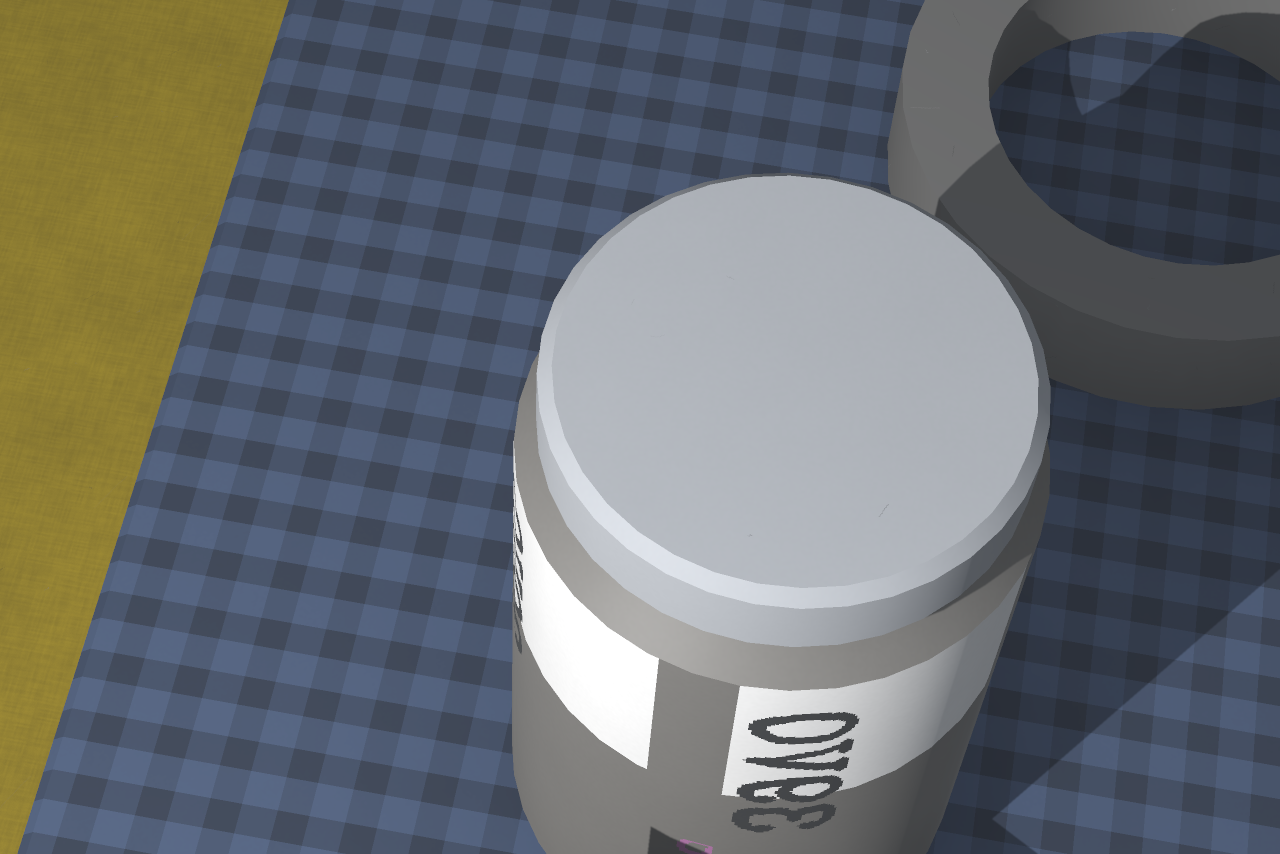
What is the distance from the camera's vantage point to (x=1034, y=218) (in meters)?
0.512

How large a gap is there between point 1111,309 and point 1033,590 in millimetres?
54

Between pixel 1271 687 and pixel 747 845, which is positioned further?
pixel 1271 687

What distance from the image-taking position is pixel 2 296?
1.620 meters

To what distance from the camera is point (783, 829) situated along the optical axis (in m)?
0.409

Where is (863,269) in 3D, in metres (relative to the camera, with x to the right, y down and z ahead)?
(0.031, -0.022, 0.380)

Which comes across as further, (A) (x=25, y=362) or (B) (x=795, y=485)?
(A) (x=25, y=362)

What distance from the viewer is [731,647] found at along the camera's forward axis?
1.203 ft

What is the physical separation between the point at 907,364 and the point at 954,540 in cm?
2.8

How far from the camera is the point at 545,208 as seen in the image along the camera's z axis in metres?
0.538

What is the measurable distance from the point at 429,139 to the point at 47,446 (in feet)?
3.499

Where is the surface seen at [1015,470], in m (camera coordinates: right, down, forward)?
(0.050, 0.006, 0.364)

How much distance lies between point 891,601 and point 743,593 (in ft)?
0.065

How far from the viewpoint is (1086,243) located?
510 millimetres

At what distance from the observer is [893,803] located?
1.361ft

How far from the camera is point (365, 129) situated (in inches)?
21.52

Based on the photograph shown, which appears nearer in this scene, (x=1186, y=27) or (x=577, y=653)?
(x=577, y=653)
